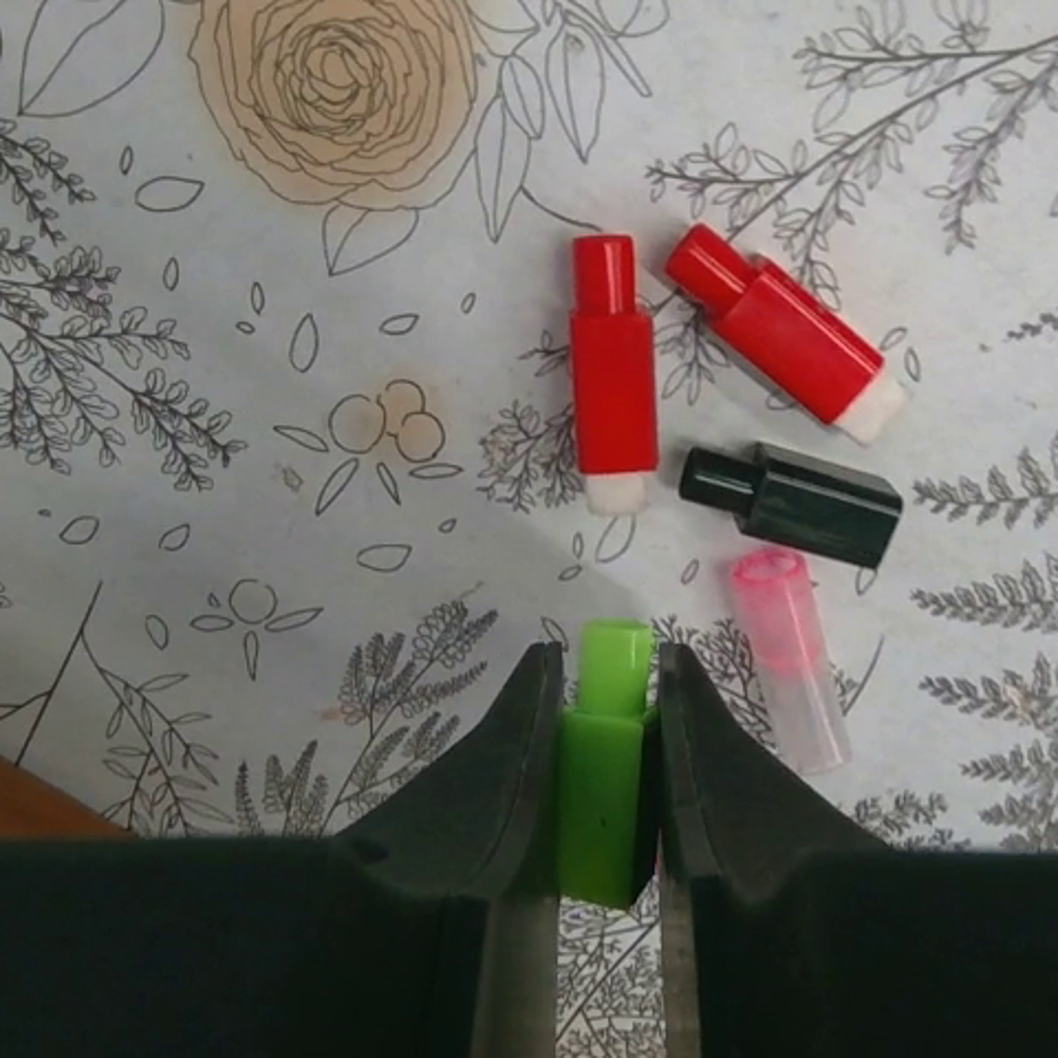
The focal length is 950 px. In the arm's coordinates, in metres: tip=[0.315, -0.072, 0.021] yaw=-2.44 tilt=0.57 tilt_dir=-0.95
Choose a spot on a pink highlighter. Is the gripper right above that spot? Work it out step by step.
Pink highlighter: pixel (770, 578)
Going straight down, the gripper lands at: (614, 658)
Offset right in the picture ≈ 0.025 m
Offset up in the picture ≈ 0.011 m
Picture right, in the arm's axes = (cos(yaw), sin(yaw)) = (cos(-2.44), sin(-2.44)) = (-0.764, -0.645)
Picture up, in the arm's axes = (-sin(yaw), cos(yaw)) = (0.645, -0.764)
Move = offset right × picture right + offset up × picture up = 0.025 × (-0.764, -0.645) + 0.011 × (0.645, -0.764) = (-0.012, -0.025) m
Goal = tip + move = (0.315, -0.072) + (-0.012, -0.025) = (0.303, -0.097) m
Distance to move = √((-0.012)² + (-0.025)²) = 0.028 m
Lined up (within 0.02 m)? 0.028 ≥ 0.02, so no
